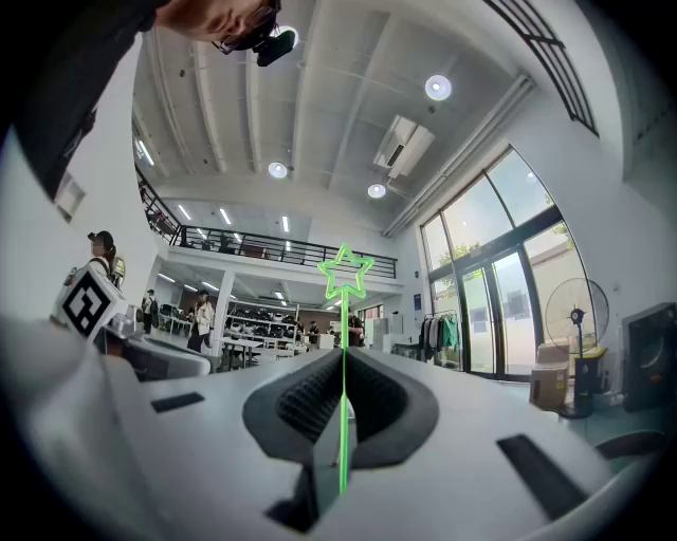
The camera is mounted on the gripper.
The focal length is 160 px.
Report the depth value at the spot at pixel (368, 142). -> 4.2 metres
Okay, the spot at pixel (349, 274) versus the spot at pixel (313, 183): which one's closer to the camera? -> The spot at pixel (349, 274)
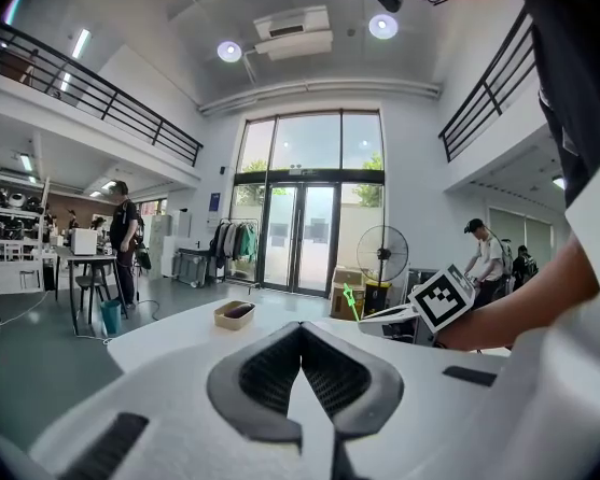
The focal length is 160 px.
Report the depth value at the spot at pixel (247, 285). -> 3.8 metres
Okay, the spot at pixel (324, 183) versus the spot at pixel (198, 361): which one's closer to the camera? -> The spot at pixel (198, 361)
